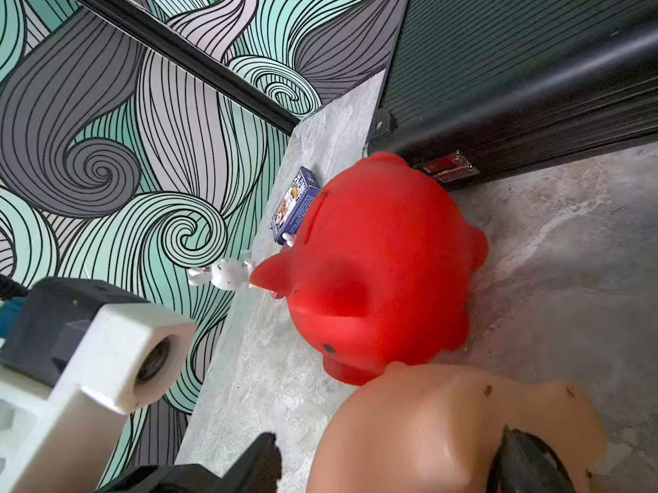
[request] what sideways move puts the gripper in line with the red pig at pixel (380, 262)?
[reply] Left 1 mm.
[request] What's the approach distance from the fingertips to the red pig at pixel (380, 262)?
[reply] 81 mm.
